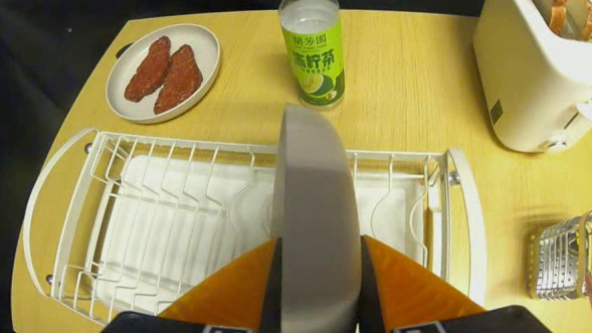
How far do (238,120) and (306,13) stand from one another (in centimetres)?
19.4

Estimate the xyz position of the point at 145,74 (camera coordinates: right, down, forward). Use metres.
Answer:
(-0.232, -0.148, 0.445)

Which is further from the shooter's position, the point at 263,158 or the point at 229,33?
the point at 229,33

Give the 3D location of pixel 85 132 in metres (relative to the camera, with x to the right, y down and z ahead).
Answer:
(-0.310, -0.042, 0.412)

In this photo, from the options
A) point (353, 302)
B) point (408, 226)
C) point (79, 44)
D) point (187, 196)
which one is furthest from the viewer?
point (79, 44)

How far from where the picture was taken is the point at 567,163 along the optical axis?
31.0 centimetres

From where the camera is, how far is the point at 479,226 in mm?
194

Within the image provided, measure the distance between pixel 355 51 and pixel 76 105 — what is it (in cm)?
48.8

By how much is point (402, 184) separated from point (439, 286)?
0.24 m

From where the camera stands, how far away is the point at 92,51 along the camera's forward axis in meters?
0.67

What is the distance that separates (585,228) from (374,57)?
36.5cm

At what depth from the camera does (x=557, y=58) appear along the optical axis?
198 millimetres

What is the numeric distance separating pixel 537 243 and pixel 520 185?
8.4cm

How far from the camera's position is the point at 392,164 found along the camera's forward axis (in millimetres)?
333

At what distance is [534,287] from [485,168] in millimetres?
172

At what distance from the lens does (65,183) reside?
408 millimetres

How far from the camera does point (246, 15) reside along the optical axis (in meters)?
0.50

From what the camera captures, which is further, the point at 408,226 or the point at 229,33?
the point at 229,33

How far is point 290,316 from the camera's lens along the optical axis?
0.10 m

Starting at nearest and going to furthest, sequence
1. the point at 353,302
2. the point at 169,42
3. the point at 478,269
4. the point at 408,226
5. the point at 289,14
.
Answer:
the point at 353,302 → the point at 478,269 → the point at 289,14 → the point at 408,226 → the point at 169,42

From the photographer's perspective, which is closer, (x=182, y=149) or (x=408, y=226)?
(x=408, y=226)

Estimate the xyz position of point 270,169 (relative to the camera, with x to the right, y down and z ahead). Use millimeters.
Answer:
(-28, 4, 363)

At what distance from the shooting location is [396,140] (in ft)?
1.22
